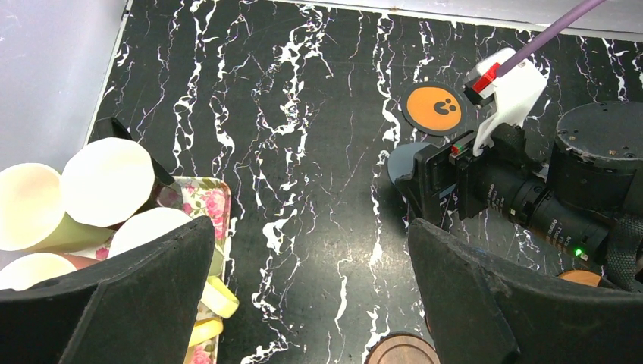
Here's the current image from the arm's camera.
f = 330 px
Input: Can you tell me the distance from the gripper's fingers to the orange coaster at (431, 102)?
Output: Approx. 0.367 meters
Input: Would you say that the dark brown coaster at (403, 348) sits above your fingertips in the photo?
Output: No
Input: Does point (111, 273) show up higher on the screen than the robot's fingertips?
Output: No
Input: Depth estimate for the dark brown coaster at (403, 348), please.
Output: Approx. 0.360 meters
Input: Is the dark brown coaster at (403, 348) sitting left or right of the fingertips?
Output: Right
